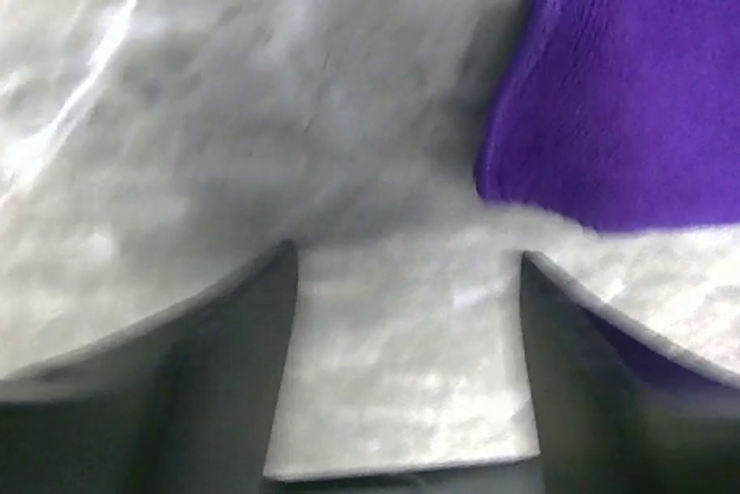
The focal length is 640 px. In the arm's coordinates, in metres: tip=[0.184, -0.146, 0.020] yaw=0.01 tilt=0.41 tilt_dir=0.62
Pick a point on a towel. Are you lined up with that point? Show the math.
Towel: at (734, 52)
Spot straight below the gripper: (390, 225)
Gap right in the picture ≈ 0.081 m
Gap up in the picture ≈ 0.040 m
Picture right, in the arm's axes = (cos(yaw), sin(yaw)) = (cos(0.01), sin(0.01)) = (1.000, 0.010)
Picture up, in the arm's axes = (-sin(yaw), cos(yaw)) = (-0.010, 1.000)
Move = gap right * picture right + gap up * picture up = 0.081 * (1.000, 0.010) + 0.040 * (-0.010, 1.000) = (0.081, 0.041) m
Goal = tip + move = (0.184, -0.146) + (0.081, 0.041) = (0.265, -0.105) m
Distance to move = sqrt(0.081^2 + 0.041^2) = 0.091 m
Lined up (within 0.02 m)? 0.091 >= 0.02, so no
